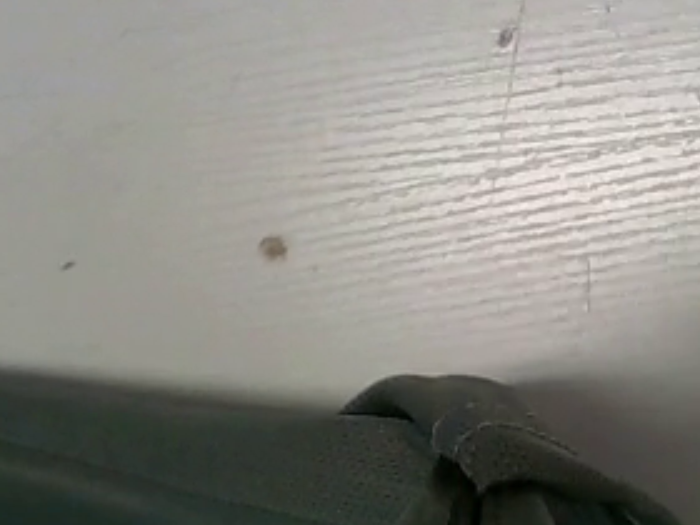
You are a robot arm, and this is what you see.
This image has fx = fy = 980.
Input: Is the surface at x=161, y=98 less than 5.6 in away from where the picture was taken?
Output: No.
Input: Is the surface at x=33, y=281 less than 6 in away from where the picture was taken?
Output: No.
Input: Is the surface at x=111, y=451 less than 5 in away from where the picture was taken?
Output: No.
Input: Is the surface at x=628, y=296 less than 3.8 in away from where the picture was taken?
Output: No.
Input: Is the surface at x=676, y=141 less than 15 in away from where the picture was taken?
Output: Yes.
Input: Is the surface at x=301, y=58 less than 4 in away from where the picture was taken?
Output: No.
